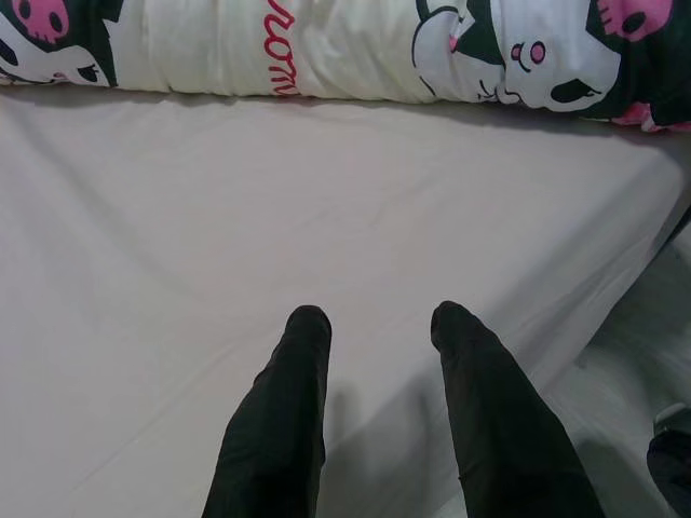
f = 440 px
Prompt: Which has more distance from the camera: point (50, 240) or point (268, 329)? Answer in a sentence.
Response: Point (50, 240) is the farther one.

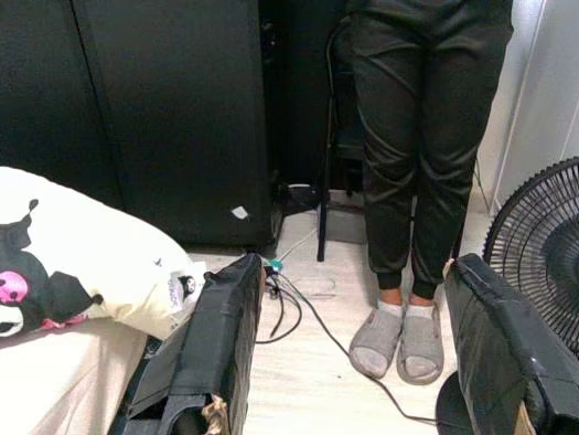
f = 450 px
Prompt: Which has more distance from the camera: point (306, 372) or point (453, 102)? Answer in a sentence.
Response: Point (306, 372) is the farther one.

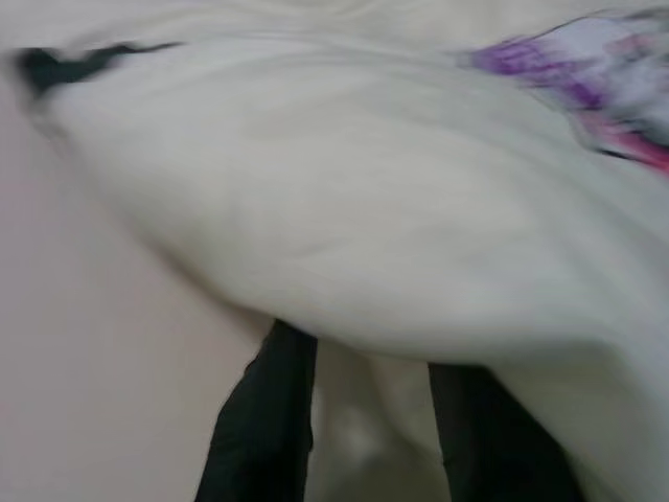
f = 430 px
Prompt: Which has more distance from the camera: point (576, 58) or point (283, 425)? Answer in a sentence.
Response: Point (576, 58) is the farther one.

